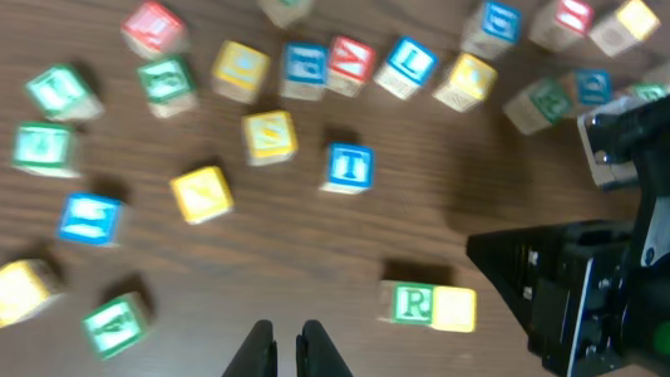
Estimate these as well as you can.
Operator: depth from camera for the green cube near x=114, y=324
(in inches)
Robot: About 10.2 inches from the camera.
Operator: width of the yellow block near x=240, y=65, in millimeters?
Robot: I'd estimate 35 millimeters.
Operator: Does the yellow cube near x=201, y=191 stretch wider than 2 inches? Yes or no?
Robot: No
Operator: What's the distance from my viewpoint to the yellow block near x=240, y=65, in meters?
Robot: 0.294 meters or so.
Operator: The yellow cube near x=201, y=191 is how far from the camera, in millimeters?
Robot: Roughly 278 millimeters from the viewpoint.
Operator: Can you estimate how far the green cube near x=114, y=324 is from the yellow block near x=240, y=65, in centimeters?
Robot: It comes to 19.5 centimeters.
